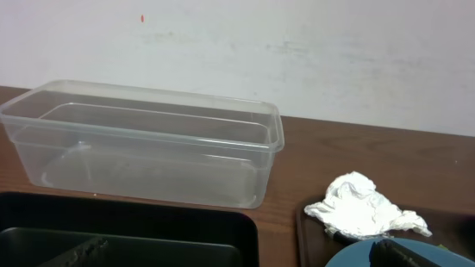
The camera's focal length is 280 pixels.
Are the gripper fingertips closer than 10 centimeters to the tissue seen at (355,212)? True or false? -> false
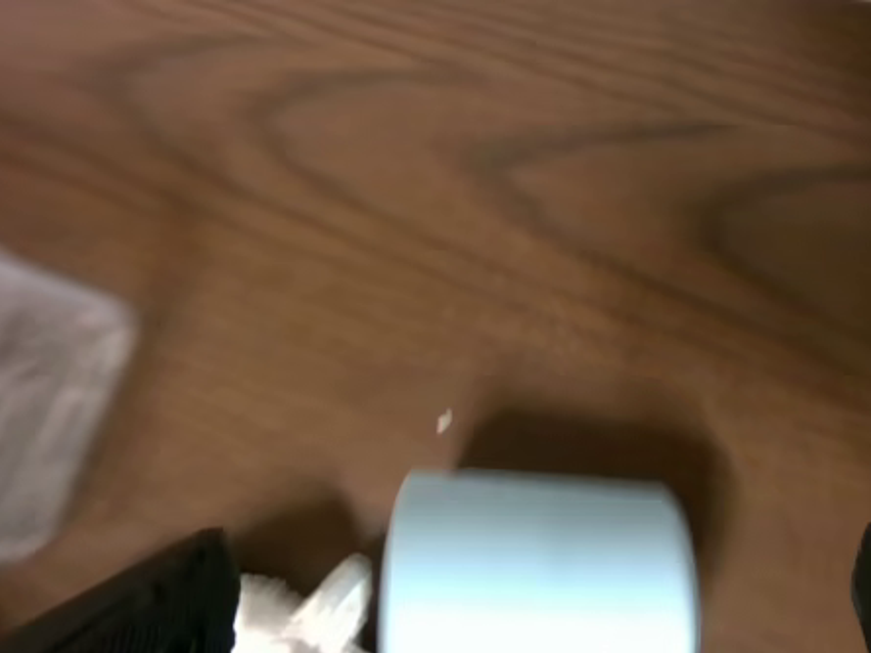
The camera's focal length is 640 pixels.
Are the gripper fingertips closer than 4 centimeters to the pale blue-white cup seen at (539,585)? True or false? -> false
